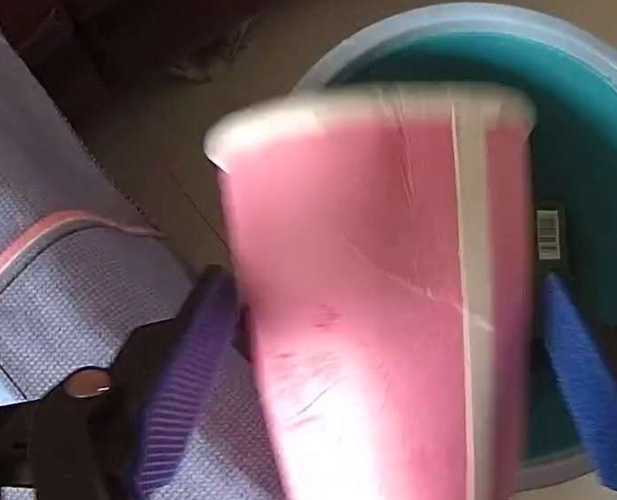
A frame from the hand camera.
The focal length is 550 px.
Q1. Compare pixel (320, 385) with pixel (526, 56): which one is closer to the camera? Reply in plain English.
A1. pixel (320, 385)

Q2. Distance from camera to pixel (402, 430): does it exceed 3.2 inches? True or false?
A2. True

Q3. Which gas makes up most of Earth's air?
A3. Nitrogen makes up most of Earth's air.

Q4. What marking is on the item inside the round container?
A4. It has a barcode on it.

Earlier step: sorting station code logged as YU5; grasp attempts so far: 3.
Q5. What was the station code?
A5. The sorting station code was YU5.

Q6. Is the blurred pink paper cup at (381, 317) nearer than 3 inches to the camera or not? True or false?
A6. False

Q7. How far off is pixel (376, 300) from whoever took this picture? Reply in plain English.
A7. About 4.1 inches.

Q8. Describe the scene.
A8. A pink paper cup with a white rim is held between the blue-purple fingers of a gripper. Behind it is a round teal container with a dark green item inside. Greyish-purple woven fabric with a pink strip is on the left.

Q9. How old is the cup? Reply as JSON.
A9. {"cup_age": null, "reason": "can't tell from the photo"}

